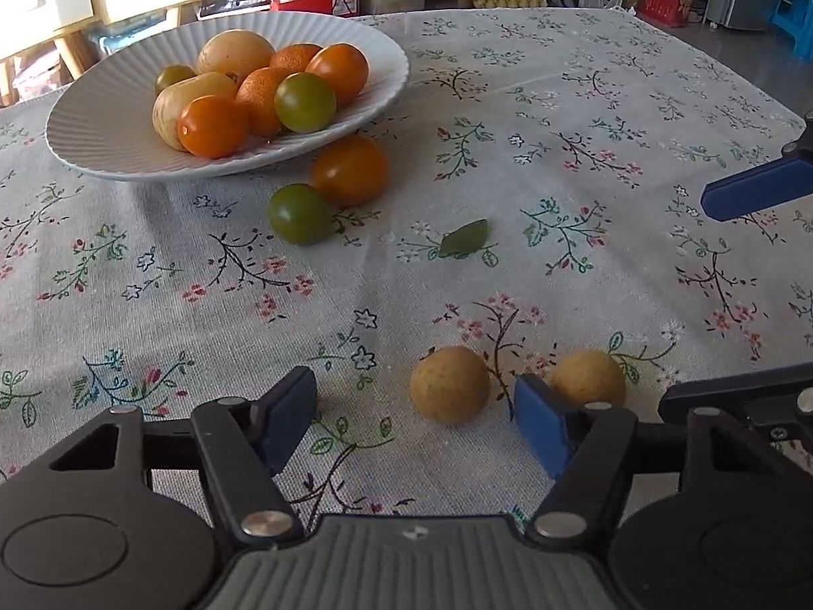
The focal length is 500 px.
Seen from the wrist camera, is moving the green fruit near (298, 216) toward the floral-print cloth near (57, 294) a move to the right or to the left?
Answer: Left.
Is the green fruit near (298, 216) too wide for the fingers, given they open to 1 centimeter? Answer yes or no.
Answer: Yes.
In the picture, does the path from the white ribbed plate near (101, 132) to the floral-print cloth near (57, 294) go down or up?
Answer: Down.
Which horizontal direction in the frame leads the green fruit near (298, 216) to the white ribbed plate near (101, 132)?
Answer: Left.
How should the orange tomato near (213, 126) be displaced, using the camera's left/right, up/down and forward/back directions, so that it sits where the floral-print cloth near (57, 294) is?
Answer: 6.3 centimeters left, 7.6 centimeters down, 3.2 centimeters back.
